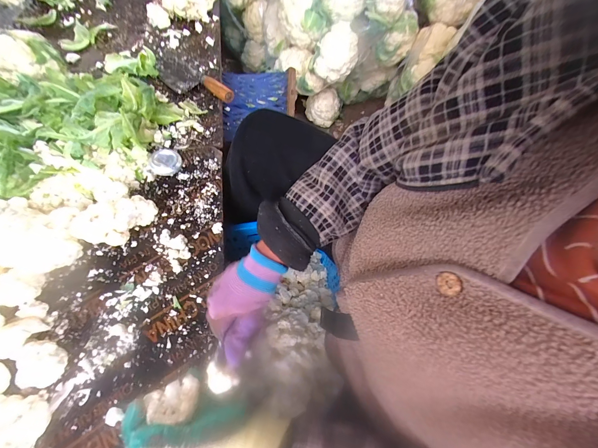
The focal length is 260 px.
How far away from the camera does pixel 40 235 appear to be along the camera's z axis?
450 mm

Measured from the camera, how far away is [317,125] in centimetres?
111.8

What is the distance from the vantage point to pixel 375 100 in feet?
3.801

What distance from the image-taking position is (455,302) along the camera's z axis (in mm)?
199

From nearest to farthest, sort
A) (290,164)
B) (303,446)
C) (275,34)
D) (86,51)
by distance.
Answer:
1. (303,446)
2. (290,164)
3. (86,51)
4. (275,34)

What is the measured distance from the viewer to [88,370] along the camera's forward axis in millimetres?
421

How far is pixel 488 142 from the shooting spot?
17.5cm

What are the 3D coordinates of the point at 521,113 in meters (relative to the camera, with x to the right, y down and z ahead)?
(0.137, -0.068, 0.162)

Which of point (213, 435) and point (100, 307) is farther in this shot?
point (100, 307)

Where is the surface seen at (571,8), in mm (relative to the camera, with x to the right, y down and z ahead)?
(153, -122, 148)

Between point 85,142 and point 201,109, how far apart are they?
0.262m

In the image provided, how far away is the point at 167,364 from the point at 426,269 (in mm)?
426

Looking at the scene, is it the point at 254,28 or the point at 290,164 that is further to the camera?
the point at 254,28

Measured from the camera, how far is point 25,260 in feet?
1.452

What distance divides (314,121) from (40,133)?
86.6 cm

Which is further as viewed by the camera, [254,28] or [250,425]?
[254,28]

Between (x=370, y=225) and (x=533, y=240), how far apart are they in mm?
145

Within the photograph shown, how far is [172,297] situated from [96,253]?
0.592 feet

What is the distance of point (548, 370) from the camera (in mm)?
143

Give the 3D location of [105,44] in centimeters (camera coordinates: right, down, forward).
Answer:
(-59.8, -55.6, 81.3)

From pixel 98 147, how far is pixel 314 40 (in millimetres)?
743

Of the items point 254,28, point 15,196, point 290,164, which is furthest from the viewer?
point 254,28

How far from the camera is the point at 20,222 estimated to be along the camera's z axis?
0.444 m
